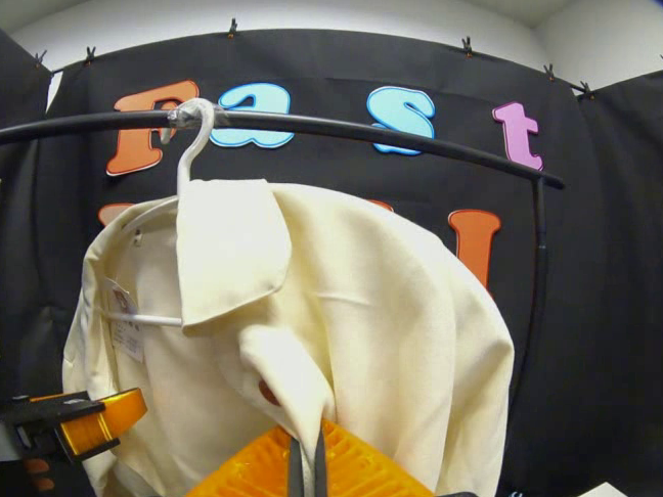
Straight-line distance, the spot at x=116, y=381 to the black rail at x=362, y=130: 15.1 inches.
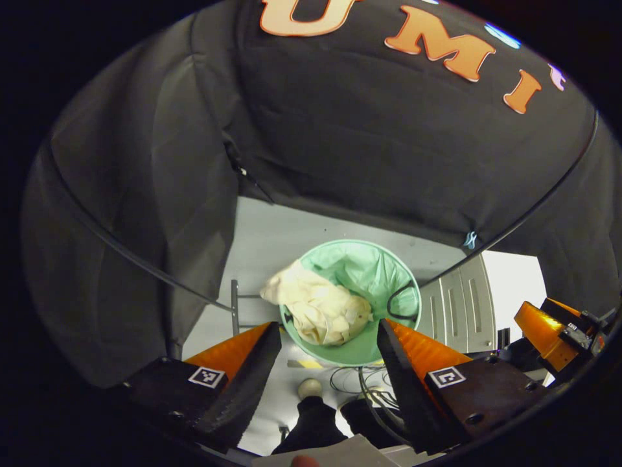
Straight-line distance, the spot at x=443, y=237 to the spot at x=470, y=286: 29.4 inches.
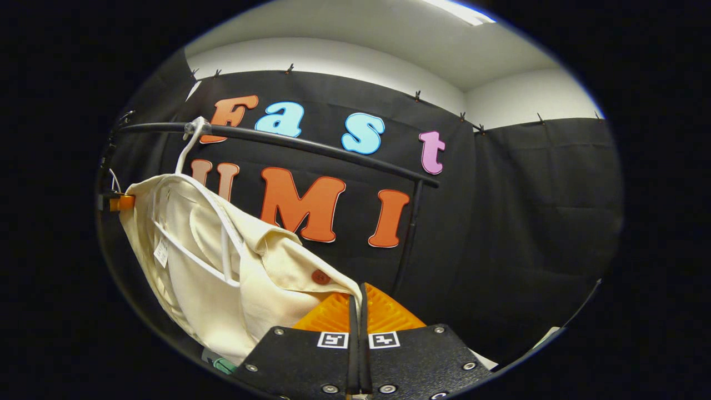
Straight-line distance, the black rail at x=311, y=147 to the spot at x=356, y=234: 25.1 inches.
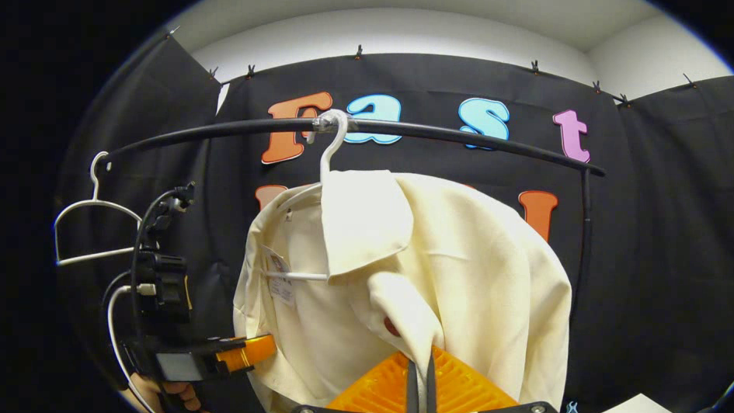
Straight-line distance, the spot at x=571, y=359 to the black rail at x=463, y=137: 47.4 inches.
